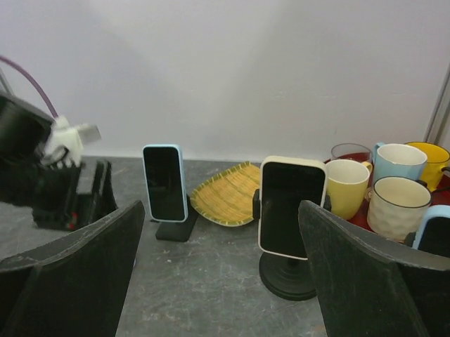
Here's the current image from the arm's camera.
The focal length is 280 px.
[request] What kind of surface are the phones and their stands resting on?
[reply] A flat grey surface
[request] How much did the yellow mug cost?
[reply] Can't tell from the photo
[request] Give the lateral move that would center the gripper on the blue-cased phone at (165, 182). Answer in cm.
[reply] 10.3 cm to the left.
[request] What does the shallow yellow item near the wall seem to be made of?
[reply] Woven fibre, like wicker
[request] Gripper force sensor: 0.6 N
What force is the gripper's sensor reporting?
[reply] 0.6 N
